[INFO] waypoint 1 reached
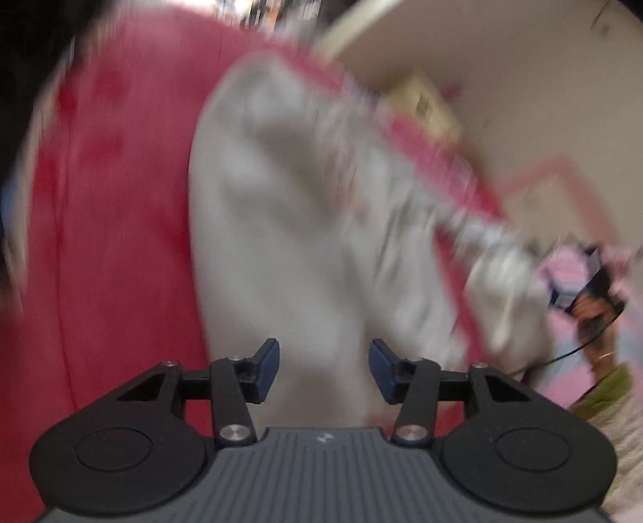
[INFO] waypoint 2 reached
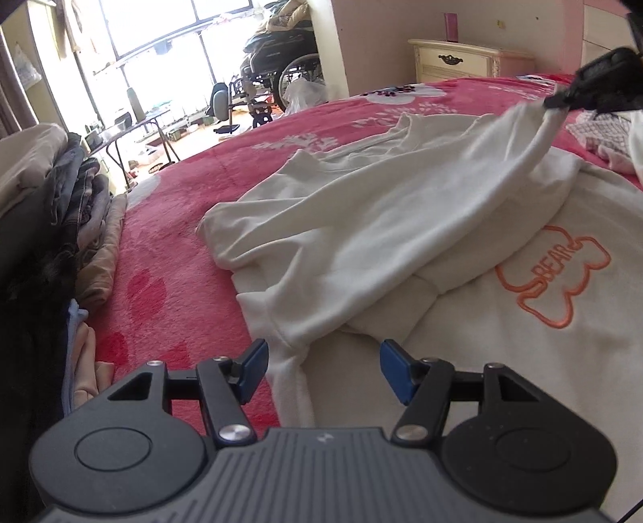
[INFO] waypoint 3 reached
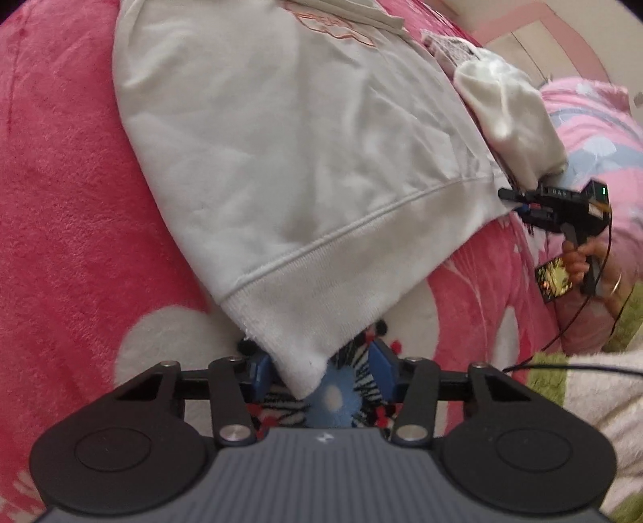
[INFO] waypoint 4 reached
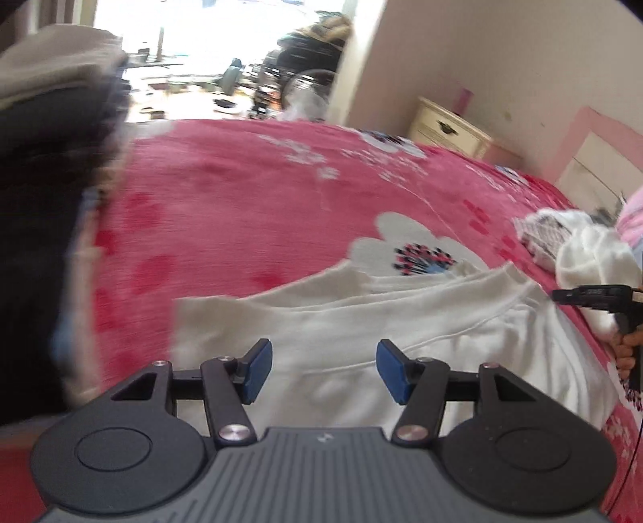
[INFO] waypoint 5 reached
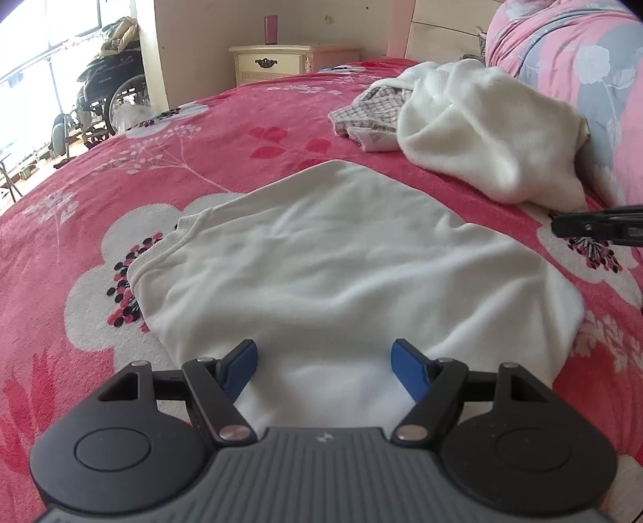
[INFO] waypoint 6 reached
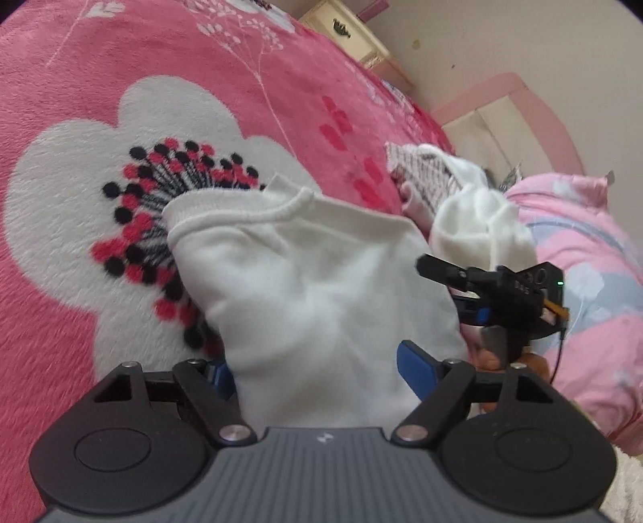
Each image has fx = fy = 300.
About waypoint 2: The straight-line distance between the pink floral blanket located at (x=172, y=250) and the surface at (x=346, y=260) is 206 mm.
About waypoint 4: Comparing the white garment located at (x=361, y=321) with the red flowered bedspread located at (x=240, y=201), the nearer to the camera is the white garment.
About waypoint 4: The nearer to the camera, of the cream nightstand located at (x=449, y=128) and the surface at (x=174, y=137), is the surface at (x=174, y=137).
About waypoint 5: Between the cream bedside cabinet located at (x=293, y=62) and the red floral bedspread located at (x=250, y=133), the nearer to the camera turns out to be the red floral bedspread.
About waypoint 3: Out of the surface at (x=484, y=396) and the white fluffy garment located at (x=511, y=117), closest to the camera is the surface at (x=484, y=396).
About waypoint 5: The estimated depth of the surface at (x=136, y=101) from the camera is 1416 mm.
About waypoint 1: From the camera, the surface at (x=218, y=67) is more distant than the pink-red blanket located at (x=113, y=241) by 164 mm.
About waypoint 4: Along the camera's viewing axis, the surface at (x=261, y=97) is 1881 mm out.
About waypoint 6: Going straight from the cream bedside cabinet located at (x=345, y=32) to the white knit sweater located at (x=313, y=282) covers 1382 mm.
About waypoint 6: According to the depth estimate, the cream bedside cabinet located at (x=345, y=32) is 1012 mm from the camera.
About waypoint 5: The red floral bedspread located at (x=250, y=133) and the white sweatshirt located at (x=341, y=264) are 367 mm apart.
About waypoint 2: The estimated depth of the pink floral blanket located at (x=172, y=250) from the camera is 303 mm.
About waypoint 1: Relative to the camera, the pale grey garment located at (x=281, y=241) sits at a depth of 294 mm.
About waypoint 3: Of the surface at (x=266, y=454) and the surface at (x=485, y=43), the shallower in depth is the surface at (x=266, y=454).
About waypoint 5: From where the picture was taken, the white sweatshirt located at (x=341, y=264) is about 211 mm away.
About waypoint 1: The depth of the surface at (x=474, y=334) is 575 mm.
